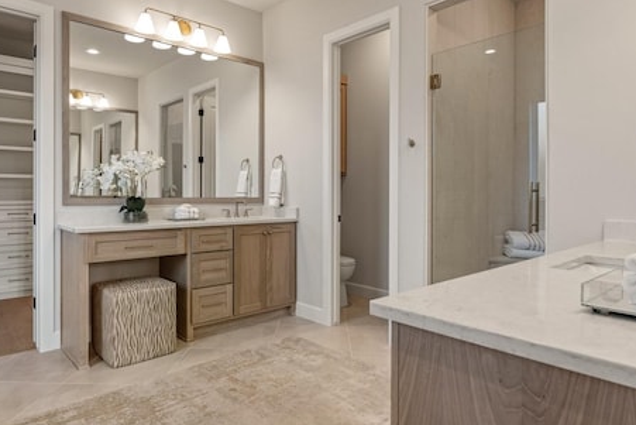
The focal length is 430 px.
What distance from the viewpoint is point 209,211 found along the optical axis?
363cm

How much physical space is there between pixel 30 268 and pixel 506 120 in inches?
183

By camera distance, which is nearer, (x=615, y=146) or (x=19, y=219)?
(x=615, y=146)

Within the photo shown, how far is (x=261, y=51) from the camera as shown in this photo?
3.94 meters

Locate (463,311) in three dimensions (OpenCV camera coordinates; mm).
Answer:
(282, 191, 880)

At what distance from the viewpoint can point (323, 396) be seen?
89.3 inches

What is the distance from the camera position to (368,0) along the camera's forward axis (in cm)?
307

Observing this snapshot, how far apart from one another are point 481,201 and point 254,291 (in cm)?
190

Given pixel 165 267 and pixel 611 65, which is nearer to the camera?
pixel 611 65

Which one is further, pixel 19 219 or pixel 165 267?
pixel 19 219

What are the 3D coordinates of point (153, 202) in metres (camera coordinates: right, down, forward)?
(-1.28, -0.08, 3.29)

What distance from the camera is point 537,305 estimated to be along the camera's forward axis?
3.07 ft

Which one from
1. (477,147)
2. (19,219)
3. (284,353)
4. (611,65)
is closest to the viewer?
(611,65)

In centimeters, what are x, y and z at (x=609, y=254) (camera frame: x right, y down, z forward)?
(107, 15, 167)

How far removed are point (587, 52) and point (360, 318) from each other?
97.5 inches

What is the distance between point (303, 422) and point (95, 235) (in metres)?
1.61

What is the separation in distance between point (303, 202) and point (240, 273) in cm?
80

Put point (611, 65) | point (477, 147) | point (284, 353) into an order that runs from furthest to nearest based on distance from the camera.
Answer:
point (477, 147) > point (284, 353) > point (611, 65)

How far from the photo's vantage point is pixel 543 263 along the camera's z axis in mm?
1470

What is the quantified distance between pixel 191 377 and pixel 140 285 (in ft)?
2.31

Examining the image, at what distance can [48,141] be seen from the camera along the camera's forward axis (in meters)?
2.76

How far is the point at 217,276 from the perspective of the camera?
3196 mm

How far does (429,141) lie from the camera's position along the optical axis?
110 inches
